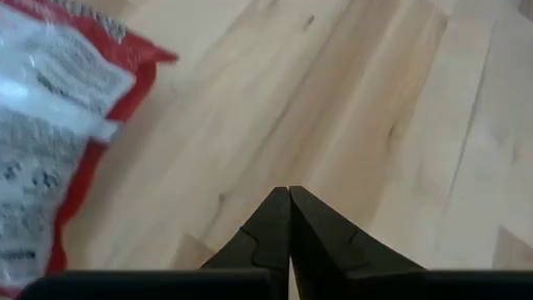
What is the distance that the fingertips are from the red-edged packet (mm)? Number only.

100

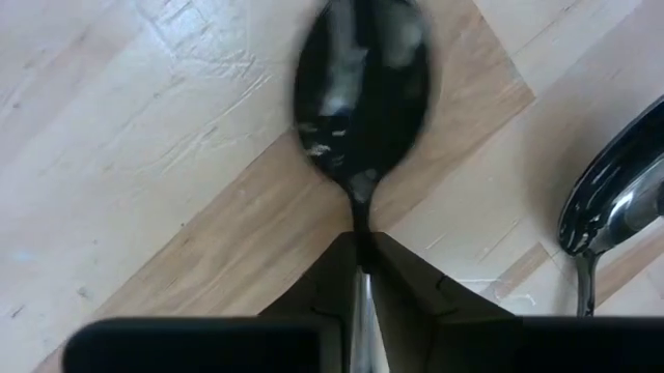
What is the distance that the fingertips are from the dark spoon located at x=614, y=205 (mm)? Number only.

74

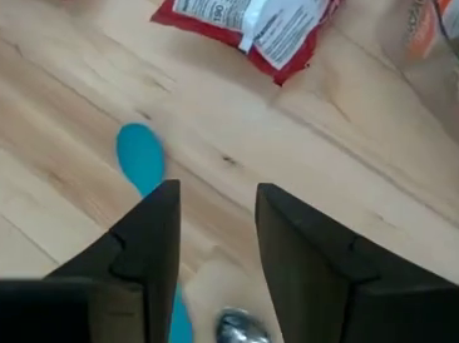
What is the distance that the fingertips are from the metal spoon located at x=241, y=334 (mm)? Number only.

227

